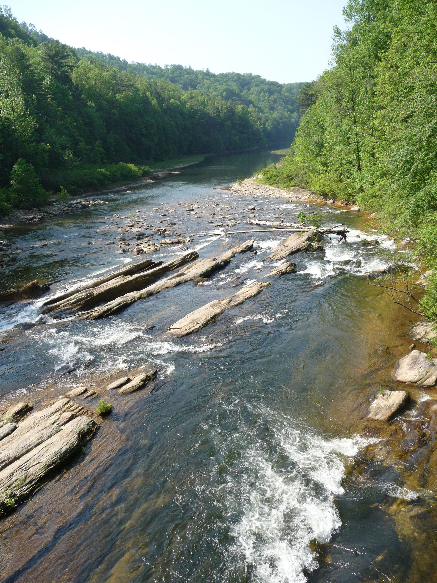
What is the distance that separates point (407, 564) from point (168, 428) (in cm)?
708

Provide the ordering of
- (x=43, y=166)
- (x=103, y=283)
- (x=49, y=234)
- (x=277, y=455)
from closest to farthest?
(x=277, y=455)
(x=103, y=283)
(x=49, y=234)
(x=43, y=166)

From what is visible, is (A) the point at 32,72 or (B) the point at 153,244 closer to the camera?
(B) the point at 153,244

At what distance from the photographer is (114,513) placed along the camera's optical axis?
26.4 ft

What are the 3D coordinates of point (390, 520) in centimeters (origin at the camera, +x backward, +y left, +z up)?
(-739, -405, -540)

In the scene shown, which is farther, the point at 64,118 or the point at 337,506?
the point at 64,118

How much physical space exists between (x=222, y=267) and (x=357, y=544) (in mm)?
19399

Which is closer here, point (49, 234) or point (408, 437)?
point (408, 437)

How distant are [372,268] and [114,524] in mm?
21076

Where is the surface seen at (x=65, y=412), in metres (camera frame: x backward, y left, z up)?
(-10.95, 5.32, -4.21)

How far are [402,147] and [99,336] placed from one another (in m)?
18.9

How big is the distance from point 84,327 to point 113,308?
2.14 meters

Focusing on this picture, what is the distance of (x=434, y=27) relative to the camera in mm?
17141

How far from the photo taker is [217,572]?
268 inches

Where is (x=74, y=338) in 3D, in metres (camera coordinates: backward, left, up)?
(-16.22, 7.45, -2.44)

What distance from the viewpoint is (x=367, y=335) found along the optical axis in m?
14.8

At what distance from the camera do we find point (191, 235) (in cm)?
3375

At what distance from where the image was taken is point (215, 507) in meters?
8.05

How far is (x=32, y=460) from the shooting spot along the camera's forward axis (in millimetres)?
9086

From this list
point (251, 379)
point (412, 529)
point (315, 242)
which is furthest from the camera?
point (315, 242)

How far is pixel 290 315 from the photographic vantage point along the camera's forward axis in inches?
682

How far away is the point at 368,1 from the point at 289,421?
148 ft

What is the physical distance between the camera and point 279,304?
60.9ft
